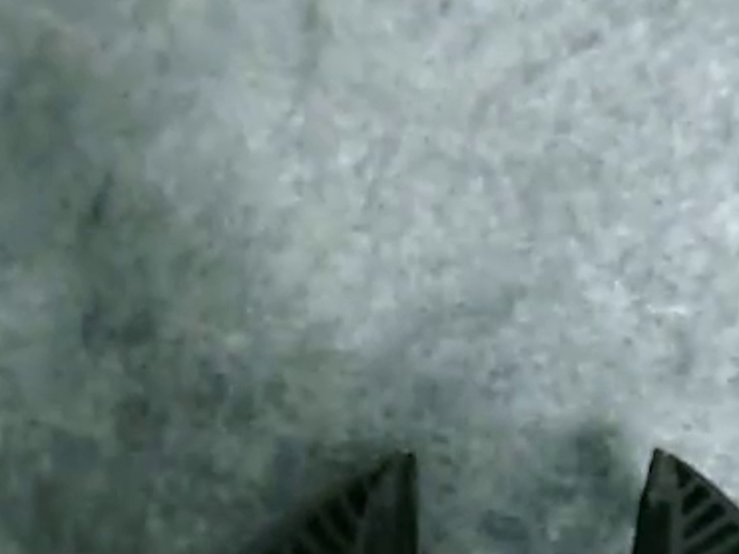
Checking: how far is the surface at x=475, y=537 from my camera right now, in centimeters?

13.2cm

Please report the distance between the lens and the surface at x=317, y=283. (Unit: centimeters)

14.3cm

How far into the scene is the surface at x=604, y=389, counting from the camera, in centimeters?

13.2cm

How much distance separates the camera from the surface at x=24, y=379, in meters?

0.149m

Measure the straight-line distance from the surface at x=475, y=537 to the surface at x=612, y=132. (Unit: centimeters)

6.6cm

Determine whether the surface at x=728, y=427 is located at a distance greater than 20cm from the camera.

no

